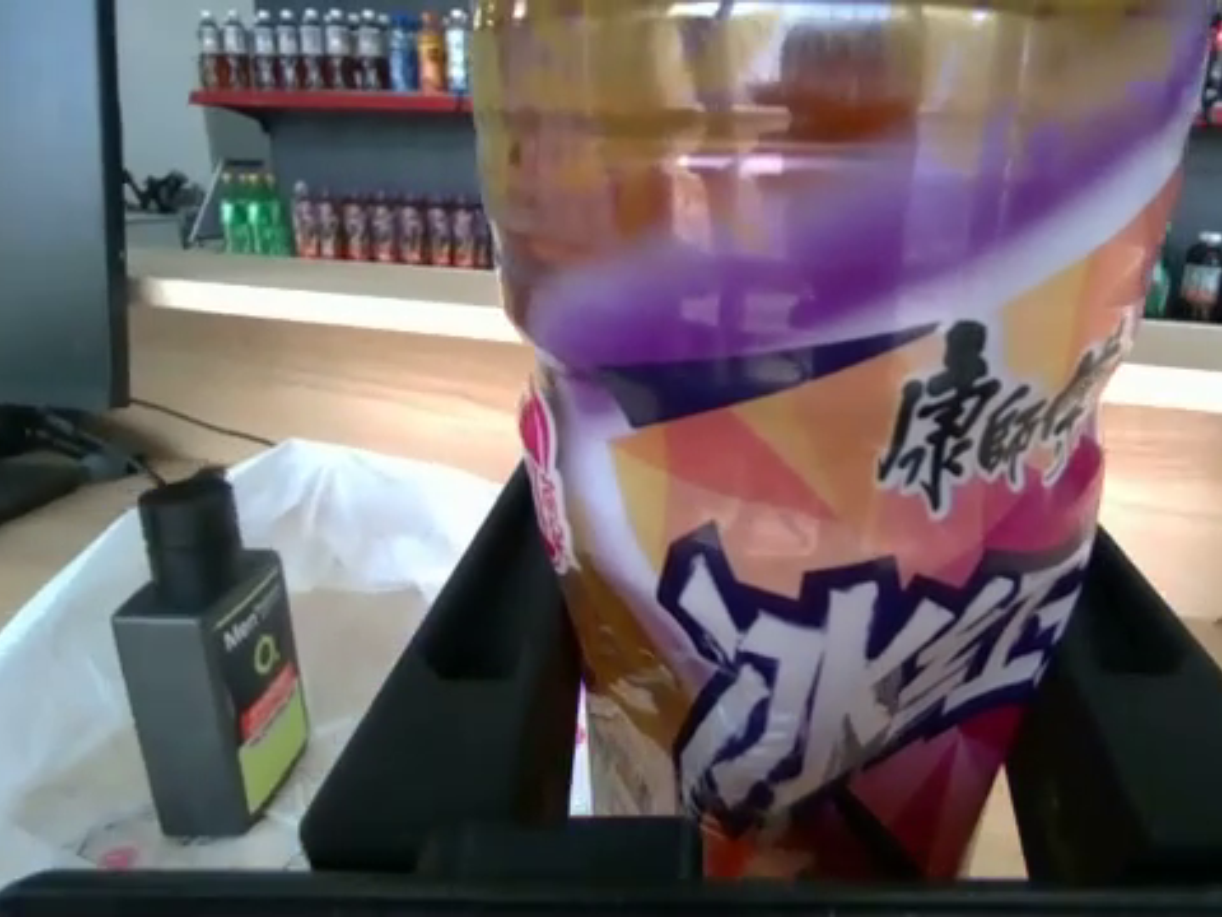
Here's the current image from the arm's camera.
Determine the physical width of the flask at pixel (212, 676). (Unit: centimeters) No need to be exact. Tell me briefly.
The real-world width of the flask at pixel (212, 676) is close to 7 cm.

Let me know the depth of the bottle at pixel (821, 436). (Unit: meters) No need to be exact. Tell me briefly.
The estimated depth of the bottle at pixel (821, 436) from the camera is 0.06 m.

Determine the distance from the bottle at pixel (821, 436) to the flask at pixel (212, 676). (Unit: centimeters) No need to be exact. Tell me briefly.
Straight-line distance, the bottle at pixel (821, 436) to the flask at pixel (212, 676): 32 cm.

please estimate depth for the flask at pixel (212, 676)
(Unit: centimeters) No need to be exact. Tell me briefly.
The flask at pixel (212, 676) lies at roughly 30 cm from the camera.

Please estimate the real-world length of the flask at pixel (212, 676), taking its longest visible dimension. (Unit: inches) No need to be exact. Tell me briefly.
At its longest, the flask at pixel (212, 676) measures roughly 5 in.

